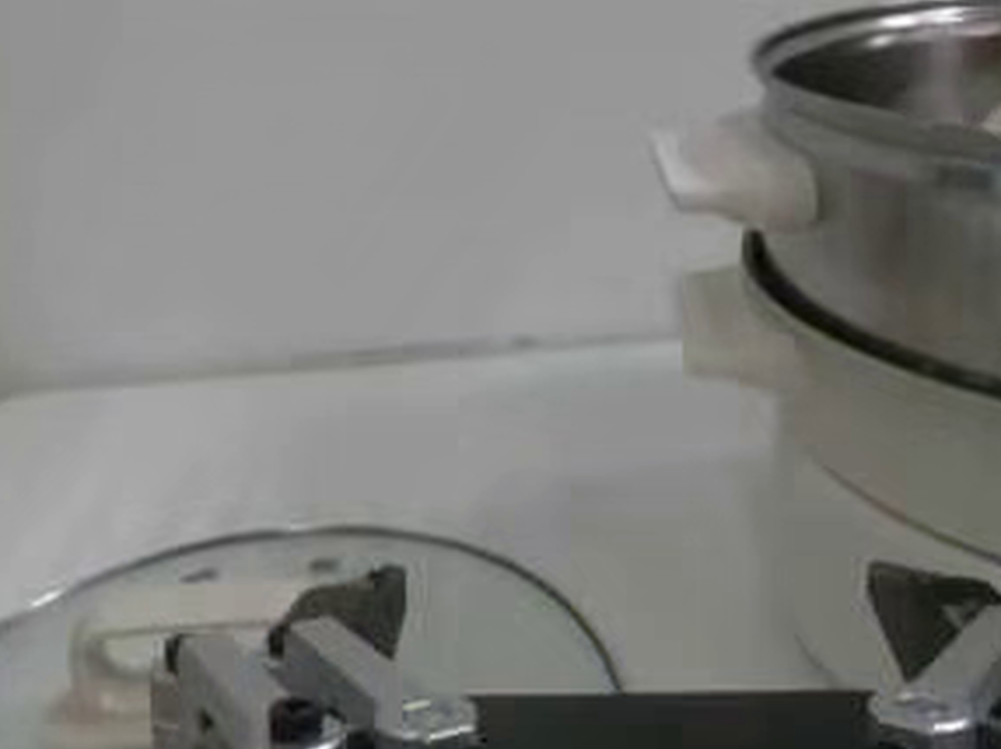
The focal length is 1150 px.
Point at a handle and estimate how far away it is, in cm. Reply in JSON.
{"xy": [729, 173], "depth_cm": 36.1}
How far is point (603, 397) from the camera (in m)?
0.65
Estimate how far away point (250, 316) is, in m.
0.70
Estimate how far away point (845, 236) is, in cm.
34.3
